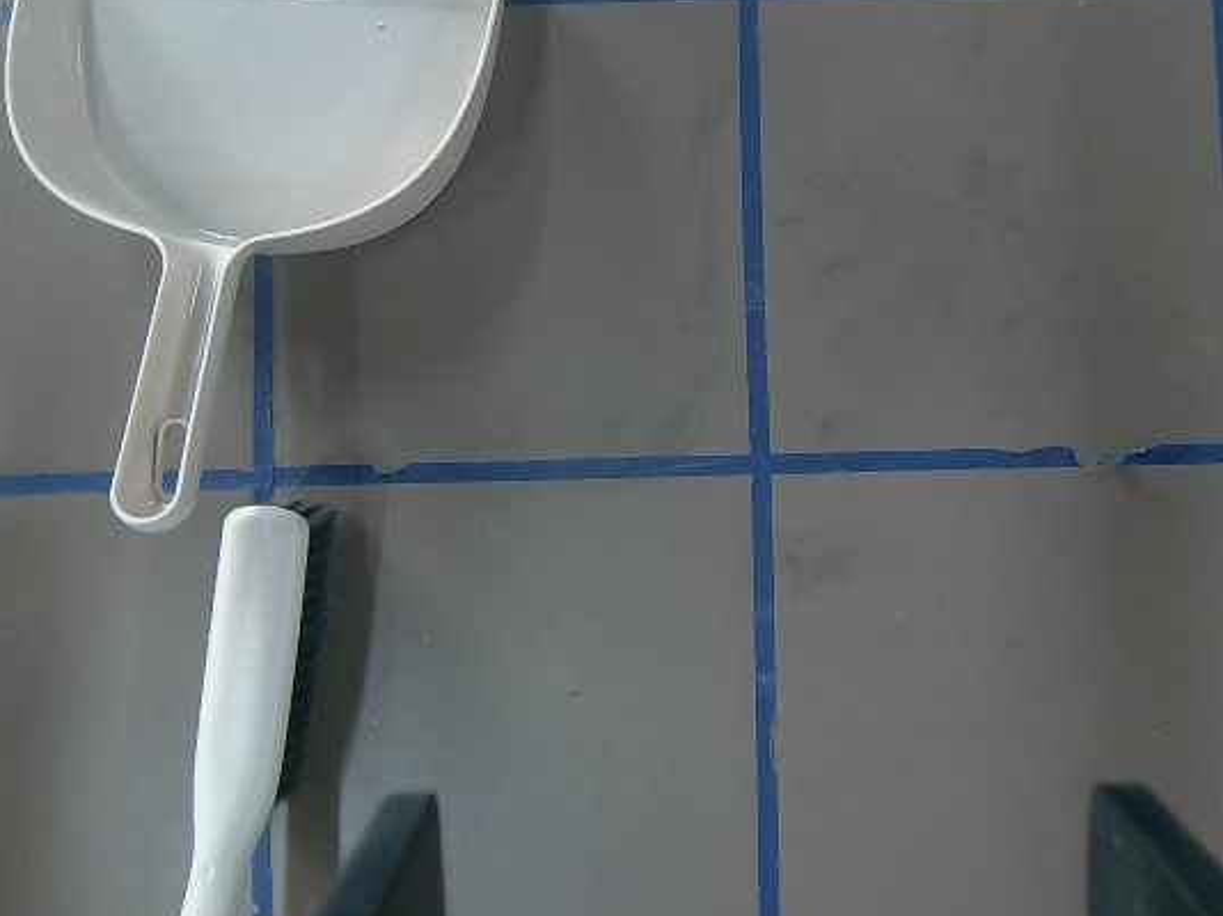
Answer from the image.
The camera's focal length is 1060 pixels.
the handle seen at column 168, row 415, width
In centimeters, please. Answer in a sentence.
The physical width of the handle seen at column 168, row 415 comes out to 3.4 centimetres.
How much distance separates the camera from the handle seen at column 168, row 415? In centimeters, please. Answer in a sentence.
The estimated depth of the handle seen at column 168, row 415 from the camera is 46.2 centimetres.
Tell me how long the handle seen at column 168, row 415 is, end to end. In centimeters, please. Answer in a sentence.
The object referred to as the handle seen at column 168, row 415 is roughly 12.8 centimetres long.
